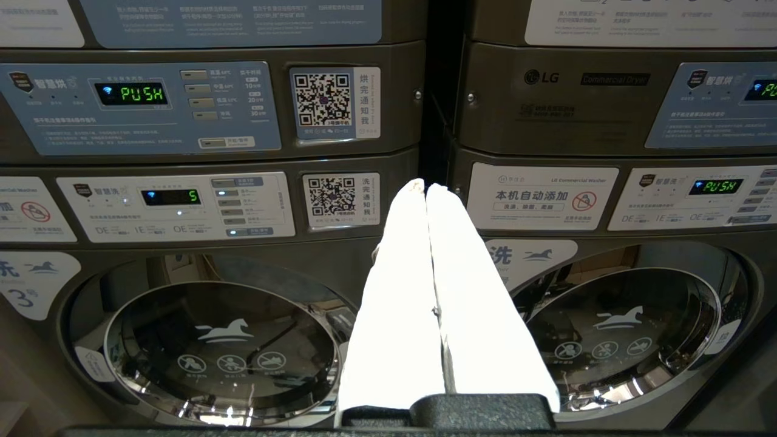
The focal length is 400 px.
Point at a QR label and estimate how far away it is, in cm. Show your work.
Location: (341, 195)
Opposite edges: (306, 201), (379, 199)
Span in pixels = √((379 - 306)² + (201 - 199)²) = 73 px
Physical span ≈ 10.0 cm
Depth = focal length × physical span / span in pixels = 400 × 10.0 / 73 = 54.8 cm
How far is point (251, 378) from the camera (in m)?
0.801
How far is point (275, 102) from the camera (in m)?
0.453
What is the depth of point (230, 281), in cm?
63.3
